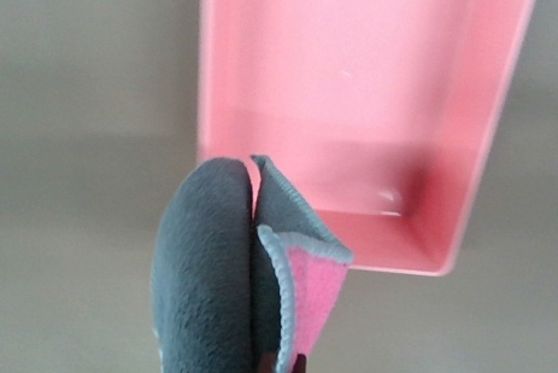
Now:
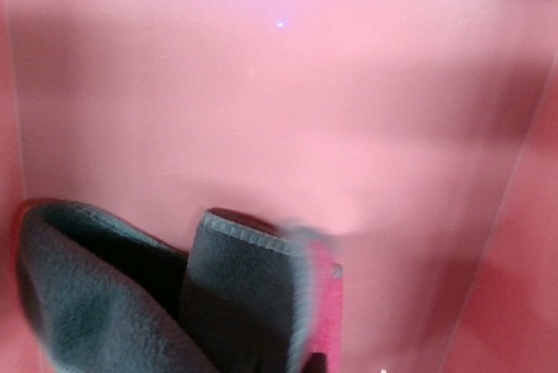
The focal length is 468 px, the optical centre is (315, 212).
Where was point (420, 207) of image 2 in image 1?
[425, 38]
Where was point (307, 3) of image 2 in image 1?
out of view
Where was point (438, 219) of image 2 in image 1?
[434, 44]
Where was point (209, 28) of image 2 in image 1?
out of view
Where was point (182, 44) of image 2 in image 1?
out of view
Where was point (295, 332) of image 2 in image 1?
moved
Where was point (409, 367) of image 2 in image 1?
[423, 133]
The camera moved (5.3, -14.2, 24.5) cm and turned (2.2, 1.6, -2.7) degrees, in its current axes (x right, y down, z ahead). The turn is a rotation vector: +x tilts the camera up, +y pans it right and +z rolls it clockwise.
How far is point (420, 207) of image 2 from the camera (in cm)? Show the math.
Match in image 1: (425, 38)
Lens distortion: small
Without the rotation = (425, 38) rotated by (-2.2, -1.6, 2.7) degrees = (417, 64)
Disparity in y = 64 - 207 = -143 px
Pixels from centre = 64 - 212 = -148 px
Depth = (focal length * move down - pixels from centre * move ahead) / disparity = (468 * (-14.2) - (-148) * 24.5) / (-143) = (-6645.6 - (-3626)) / (-143) = -3019.6 / (-143) = 21.1 cm
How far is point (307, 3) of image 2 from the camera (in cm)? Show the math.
Match in image 1: out of view, so can't triangulate
Depth by eye ≈ 17.5 cm
